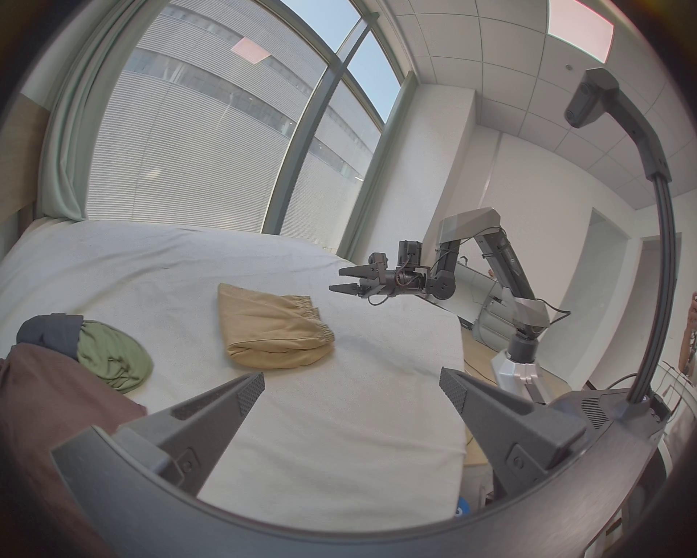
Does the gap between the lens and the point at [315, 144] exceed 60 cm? yes
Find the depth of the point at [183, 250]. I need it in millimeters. 567 mm
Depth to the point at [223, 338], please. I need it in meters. 0.294 m
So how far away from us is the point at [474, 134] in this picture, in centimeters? 203.7 cm
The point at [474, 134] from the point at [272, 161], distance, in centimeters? 289.2 cm
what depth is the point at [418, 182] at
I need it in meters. 1.915 m
